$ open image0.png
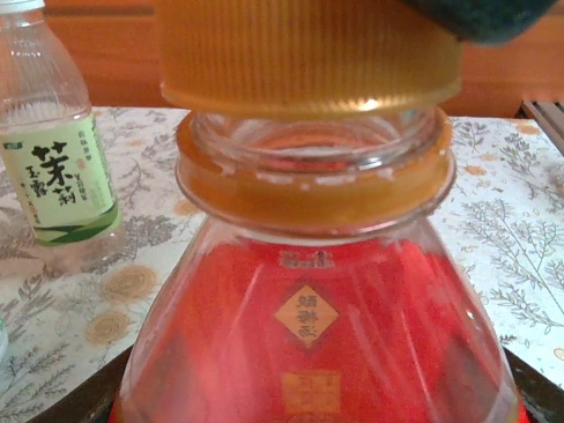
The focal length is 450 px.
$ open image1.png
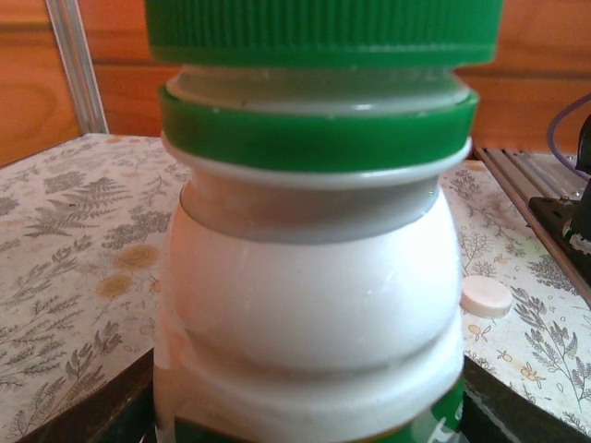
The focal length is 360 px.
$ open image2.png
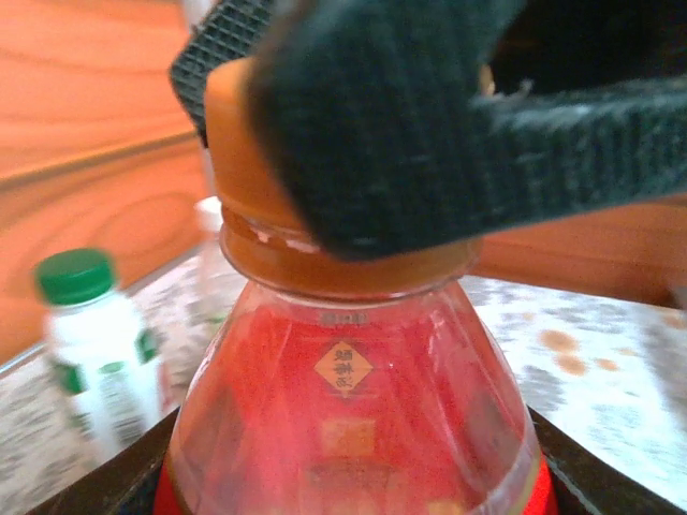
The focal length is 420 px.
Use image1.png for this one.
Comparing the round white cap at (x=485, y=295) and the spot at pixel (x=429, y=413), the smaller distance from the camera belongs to the spot at pixel (x=429, y=413).
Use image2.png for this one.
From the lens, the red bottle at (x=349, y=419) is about 2.4 in away.
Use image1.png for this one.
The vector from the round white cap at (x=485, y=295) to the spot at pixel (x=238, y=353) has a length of 10.9 in.
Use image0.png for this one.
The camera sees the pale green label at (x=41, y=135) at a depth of 11.3 in.
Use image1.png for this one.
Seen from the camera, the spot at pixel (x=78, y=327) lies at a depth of 10.1 in.
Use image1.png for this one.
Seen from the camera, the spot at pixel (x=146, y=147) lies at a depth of 24.1 in.
